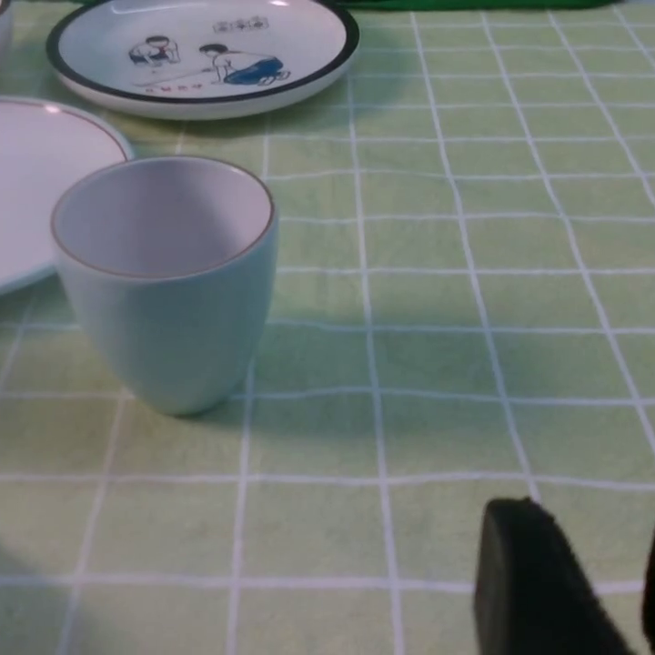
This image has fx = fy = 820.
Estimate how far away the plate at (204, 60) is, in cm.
48.7
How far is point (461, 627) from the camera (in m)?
0.244
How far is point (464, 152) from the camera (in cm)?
44.9
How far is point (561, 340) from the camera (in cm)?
33.6
